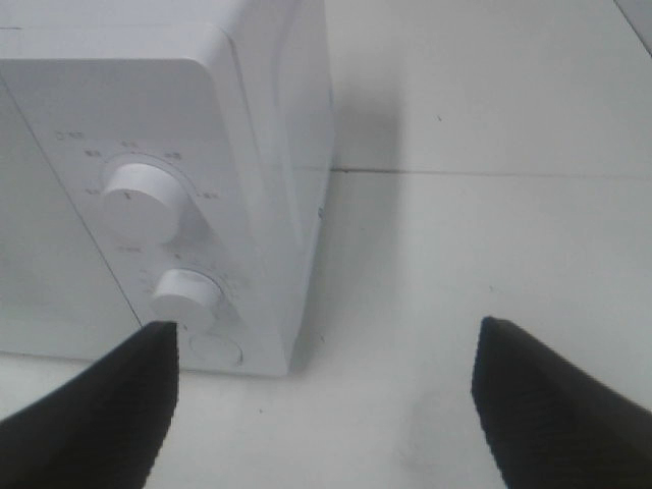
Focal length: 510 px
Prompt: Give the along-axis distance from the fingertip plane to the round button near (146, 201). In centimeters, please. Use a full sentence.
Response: For the fingertips to be even with the round button near (146, 201), the arm must advance 12.3 cm.

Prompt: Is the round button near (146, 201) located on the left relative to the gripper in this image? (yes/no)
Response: yes

